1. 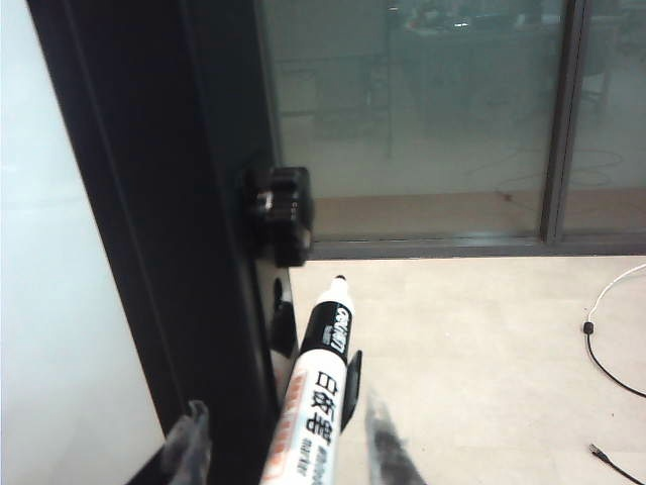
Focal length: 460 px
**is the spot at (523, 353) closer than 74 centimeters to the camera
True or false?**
False

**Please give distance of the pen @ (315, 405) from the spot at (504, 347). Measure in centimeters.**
Approximately 139.1 centimeters

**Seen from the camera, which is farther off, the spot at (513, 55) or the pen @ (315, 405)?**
The spot at (513, 55)

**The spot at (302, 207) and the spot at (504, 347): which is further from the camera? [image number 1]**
The spot at (504, 347)

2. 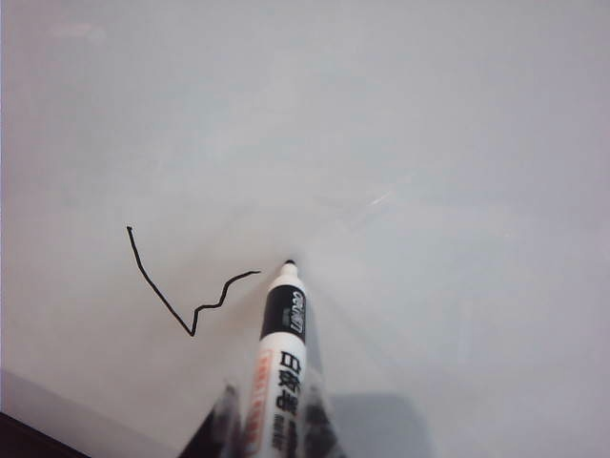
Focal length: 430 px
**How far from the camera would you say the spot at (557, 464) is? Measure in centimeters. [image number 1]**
Approximately 101.2 centimeters

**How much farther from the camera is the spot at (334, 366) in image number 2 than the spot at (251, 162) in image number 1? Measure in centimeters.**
10.9 centimeters

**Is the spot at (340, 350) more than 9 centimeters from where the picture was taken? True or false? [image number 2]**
True

